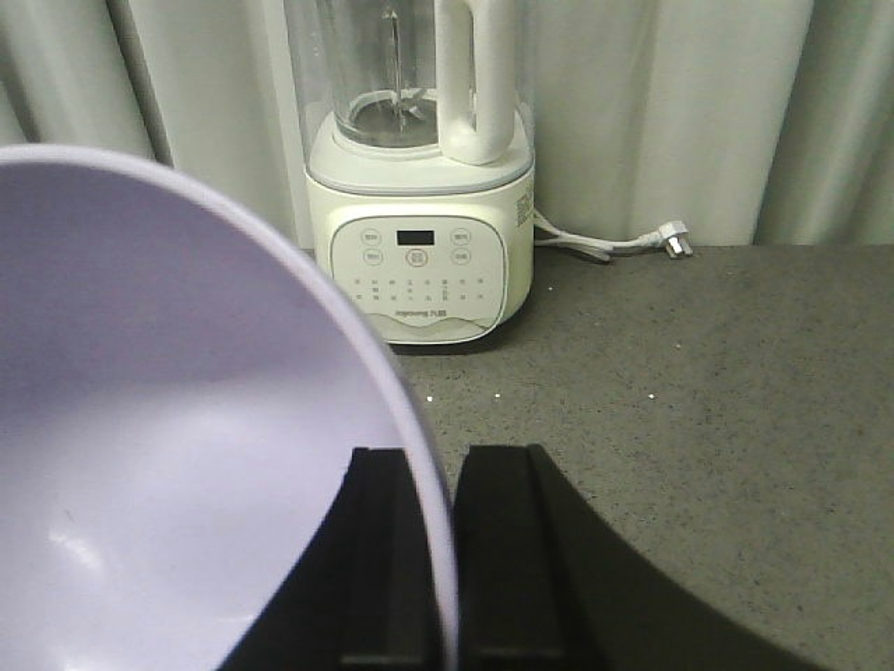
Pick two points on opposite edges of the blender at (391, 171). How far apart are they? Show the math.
Real span ≈ 18.7 cm
Edge pixels: (306, 171), (532, 171)
Span in pixels = 532 - 306 = 226 px
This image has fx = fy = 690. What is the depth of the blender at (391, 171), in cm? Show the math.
Depth = focal length × real span / span in pixels = 690 × 18.7 / 226 = 57.1 cm
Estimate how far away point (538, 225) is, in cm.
75.4
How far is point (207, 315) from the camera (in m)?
0.14
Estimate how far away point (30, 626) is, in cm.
15.3
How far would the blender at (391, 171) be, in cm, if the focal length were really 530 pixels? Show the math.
Depth = focal length × real span / span in pixels = 530 × 18.7 / 226 = 43.9 cm
